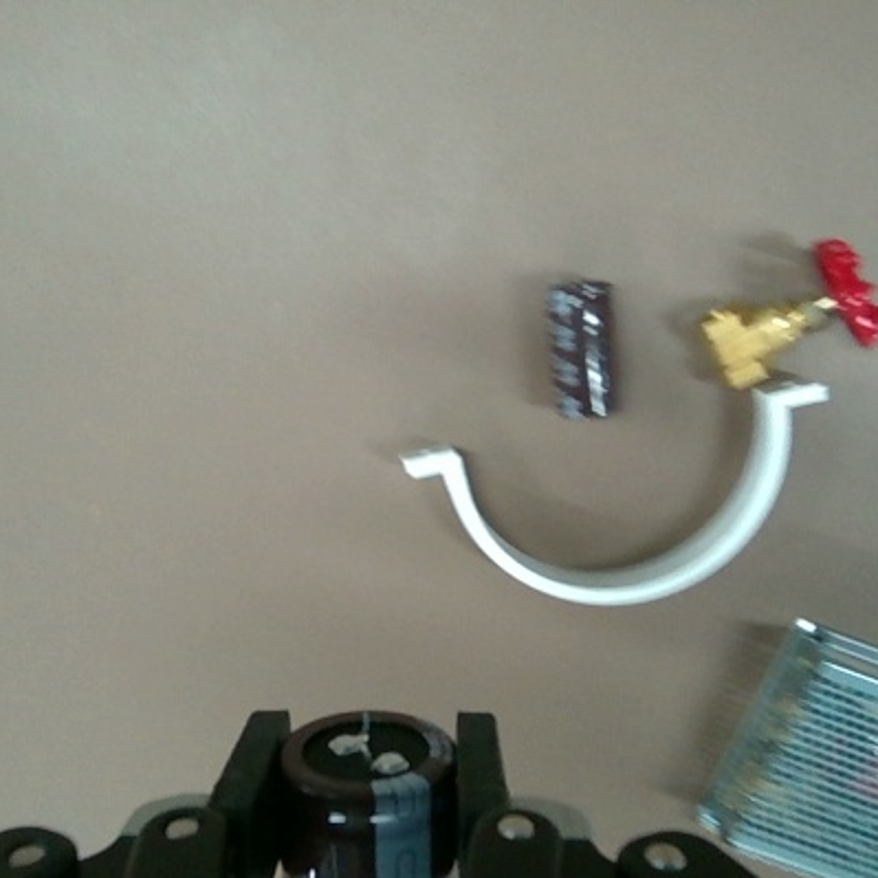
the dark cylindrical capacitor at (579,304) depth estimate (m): 0.385
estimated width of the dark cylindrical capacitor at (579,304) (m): 0.027
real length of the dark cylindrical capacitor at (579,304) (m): 0.062
